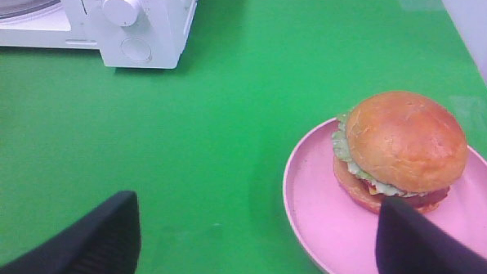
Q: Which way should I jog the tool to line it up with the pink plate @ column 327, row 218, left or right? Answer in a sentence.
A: The side of the gripper that the pink plate @ column 327, row 218 is on is the right.
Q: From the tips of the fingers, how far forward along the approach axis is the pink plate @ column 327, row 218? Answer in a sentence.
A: Moving straight along its axis, the tool tip reaches the level of the pink plate @ column 327, row 218 after 21.9 centimeters.
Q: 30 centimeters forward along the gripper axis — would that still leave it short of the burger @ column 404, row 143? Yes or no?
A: No
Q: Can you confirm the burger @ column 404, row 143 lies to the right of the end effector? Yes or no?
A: Yes
